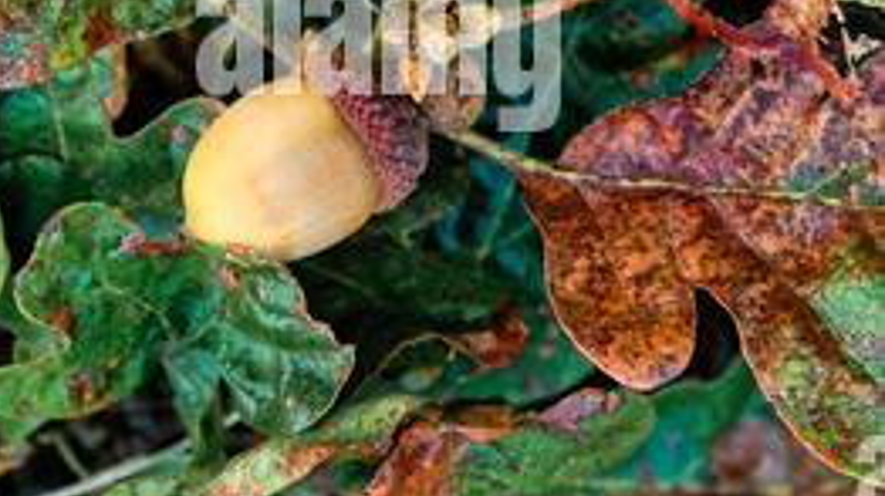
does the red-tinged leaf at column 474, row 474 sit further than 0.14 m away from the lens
yes
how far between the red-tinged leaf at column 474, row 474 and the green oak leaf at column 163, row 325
That's roughly 0.039 m.
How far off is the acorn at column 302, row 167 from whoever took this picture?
The depth is 0.247 m.
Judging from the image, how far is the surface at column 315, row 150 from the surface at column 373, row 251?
Straight line: 0.025 m.
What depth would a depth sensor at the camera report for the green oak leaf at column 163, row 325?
Its depth is about 0.265 m.
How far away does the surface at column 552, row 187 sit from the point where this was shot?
Close to 0.259 m.
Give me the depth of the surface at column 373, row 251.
Depth: 0.269 m.
